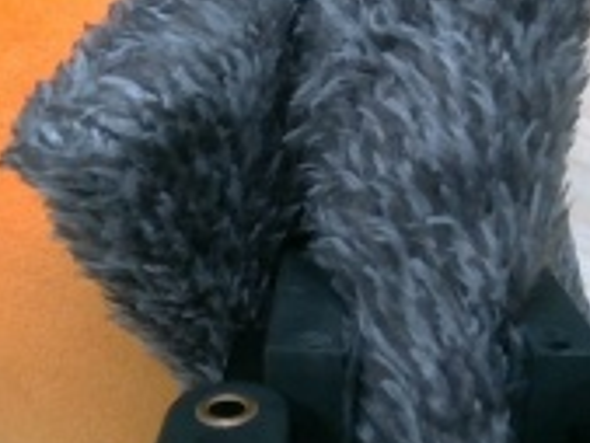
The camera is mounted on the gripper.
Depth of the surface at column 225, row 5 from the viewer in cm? 8.5 cm or so.
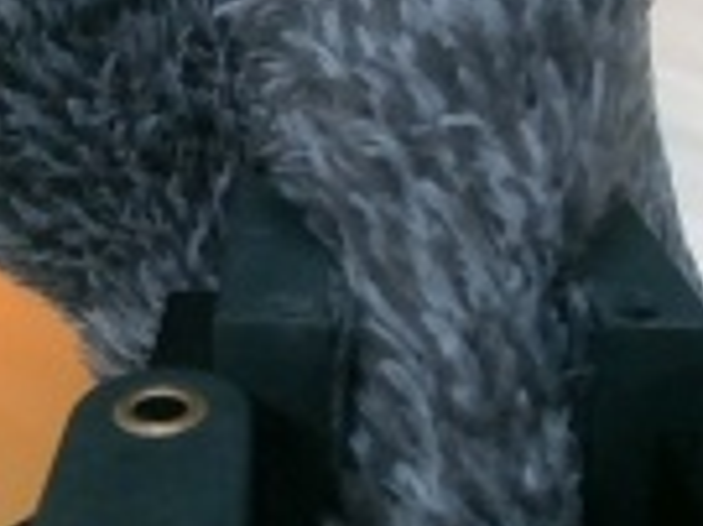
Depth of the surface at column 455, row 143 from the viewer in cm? 7.9 cm or so.
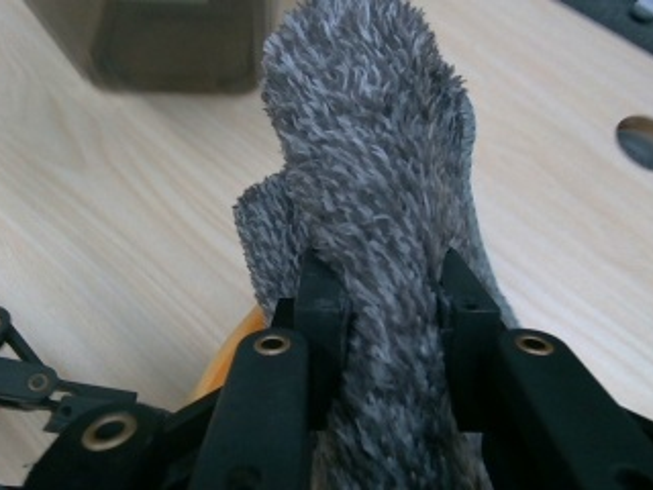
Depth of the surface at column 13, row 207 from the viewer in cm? 25.5 cm or so.
